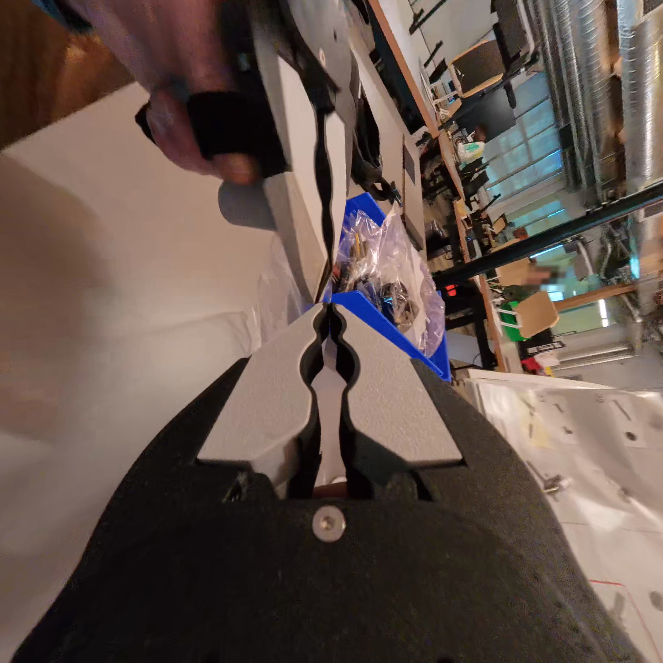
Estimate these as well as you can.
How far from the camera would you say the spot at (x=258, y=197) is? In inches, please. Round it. ~6 in
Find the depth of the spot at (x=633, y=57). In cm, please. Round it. ~315 cm
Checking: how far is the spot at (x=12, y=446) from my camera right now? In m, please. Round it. ~0.16 m
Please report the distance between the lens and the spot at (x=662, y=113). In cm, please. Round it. ~345 cm
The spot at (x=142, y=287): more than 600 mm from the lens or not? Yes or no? no
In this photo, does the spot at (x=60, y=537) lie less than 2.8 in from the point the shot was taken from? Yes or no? no
